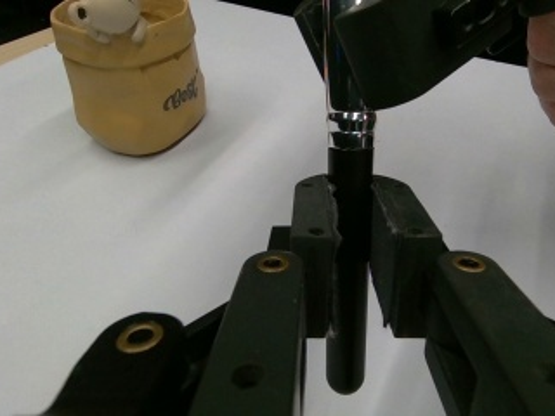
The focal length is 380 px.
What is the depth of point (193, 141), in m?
0.259
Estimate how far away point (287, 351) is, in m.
0.053
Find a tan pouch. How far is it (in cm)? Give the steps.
Pixel: (134, 82)
Edge pixels: (70, 84), (198, 62)
Size in the image = sqrt((198 - 70)^2 + (84 - 62)^2) = 130 px
Physical size: about 7.5 cm
Distance = focal length * physical size / size in the image = 380 * 7.5 / 130 = 21.9 cm
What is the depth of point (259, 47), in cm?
36.6
